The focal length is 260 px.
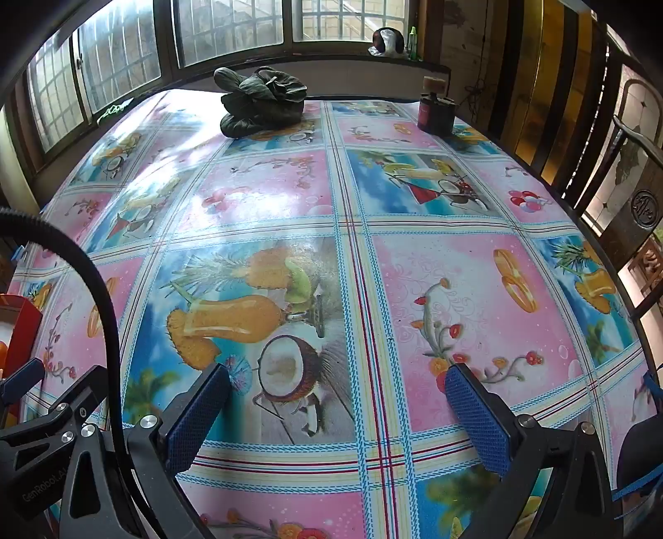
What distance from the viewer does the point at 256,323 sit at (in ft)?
0.426

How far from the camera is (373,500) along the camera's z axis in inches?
3.12

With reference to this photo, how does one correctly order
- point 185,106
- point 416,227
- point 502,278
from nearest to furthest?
point 502,278, point 416,227, point 185,106

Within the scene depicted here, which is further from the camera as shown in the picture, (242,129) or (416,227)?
(242,129)

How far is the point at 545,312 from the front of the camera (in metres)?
0.128

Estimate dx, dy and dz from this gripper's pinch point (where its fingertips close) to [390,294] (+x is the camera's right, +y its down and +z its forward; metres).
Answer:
(0.030, -0.036, 0.010)

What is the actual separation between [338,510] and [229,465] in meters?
0.050

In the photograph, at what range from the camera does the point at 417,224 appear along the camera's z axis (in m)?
0.174

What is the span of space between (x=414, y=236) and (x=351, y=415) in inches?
4.82

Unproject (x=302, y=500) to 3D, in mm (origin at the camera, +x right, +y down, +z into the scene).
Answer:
(-13, 85, 80)

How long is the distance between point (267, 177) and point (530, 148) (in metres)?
1.344

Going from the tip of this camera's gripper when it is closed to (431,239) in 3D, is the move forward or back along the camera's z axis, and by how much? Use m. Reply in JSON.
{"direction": "forward", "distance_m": 0.036}

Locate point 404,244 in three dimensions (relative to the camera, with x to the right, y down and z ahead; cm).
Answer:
(4.7, -3.3, 16.2)

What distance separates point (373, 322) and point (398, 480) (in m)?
0.079

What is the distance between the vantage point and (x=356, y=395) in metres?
0.108

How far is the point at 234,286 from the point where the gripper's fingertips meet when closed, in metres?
0.074

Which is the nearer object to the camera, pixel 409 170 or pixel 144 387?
pixel 144 387

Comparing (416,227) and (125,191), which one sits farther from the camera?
(125,191)

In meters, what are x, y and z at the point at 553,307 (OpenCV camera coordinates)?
(0.155, 0.009, 0.130)

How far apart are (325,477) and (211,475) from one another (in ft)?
0.168

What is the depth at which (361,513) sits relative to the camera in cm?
7.6

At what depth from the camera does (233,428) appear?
9.8 centimetres

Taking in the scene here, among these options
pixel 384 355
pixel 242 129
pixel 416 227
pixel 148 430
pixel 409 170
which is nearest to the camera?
pixel 148 430

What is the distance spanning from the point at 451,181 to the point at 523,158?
3.920ft

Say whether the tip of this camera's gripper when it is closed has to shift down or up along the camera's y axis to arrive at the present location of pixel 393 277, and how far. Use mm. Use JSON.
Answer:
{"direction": "up", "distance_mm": 47}

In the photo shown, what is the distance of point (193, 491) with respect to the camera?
0.252 ft

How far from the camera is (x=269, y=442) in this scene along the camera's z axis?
9.5cm
